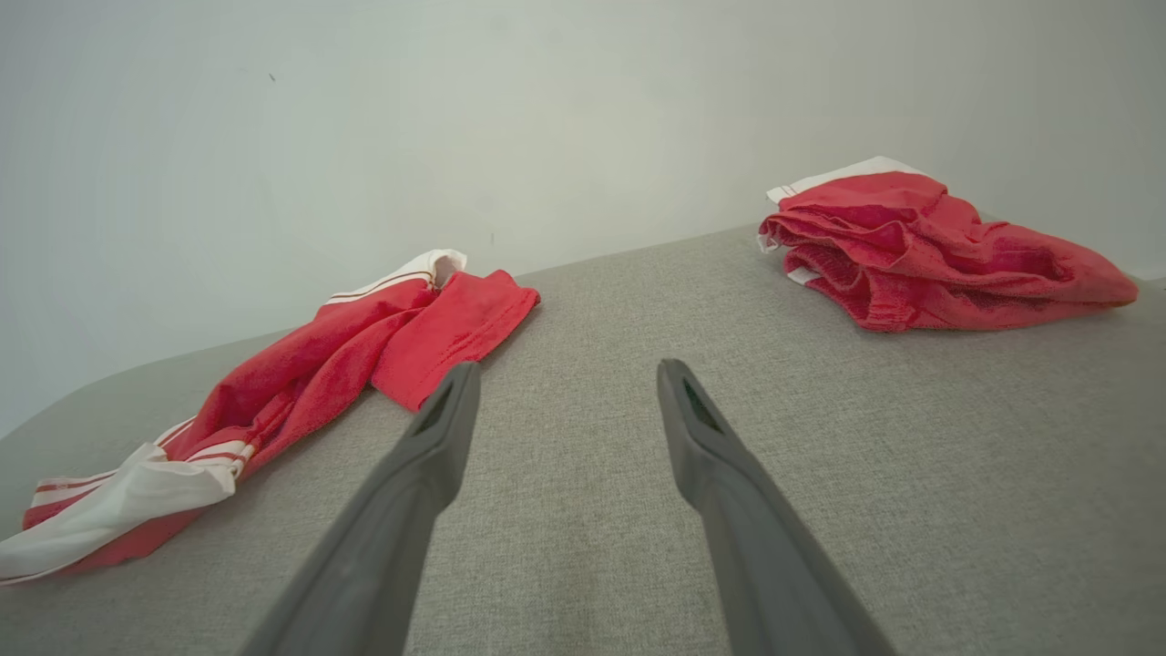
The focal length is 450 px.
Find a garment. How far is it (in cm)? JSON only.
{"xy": [896, 251], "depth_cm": 22.7}
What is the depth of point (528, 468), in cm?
22.2
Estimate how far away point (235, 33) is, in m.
0.48
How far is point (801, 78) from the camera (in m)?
0.49
